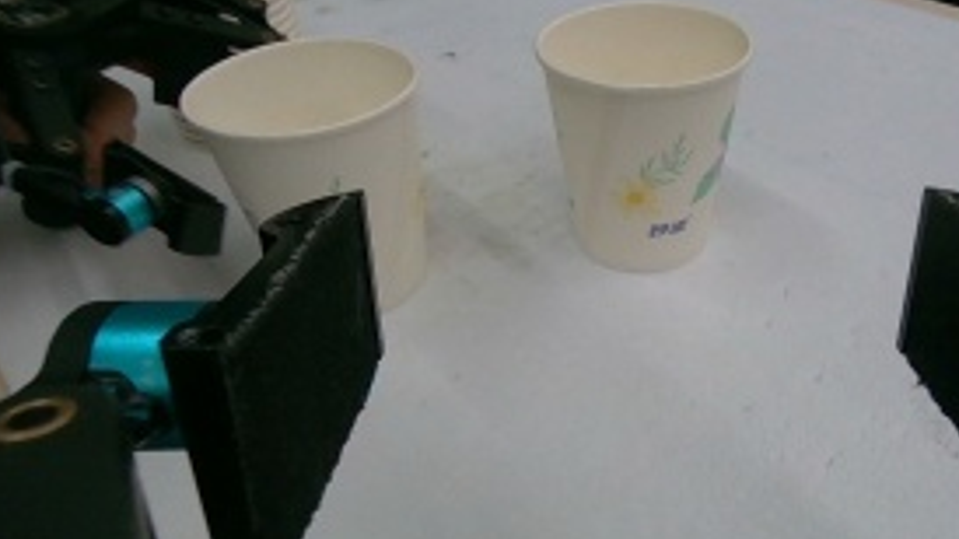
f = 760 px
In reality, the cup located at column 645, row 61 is 5.8 cm wide.
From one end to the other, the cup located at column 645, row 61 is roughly 9.7 cm.
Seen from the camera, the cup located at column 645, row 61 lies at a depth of 28.7 cm.
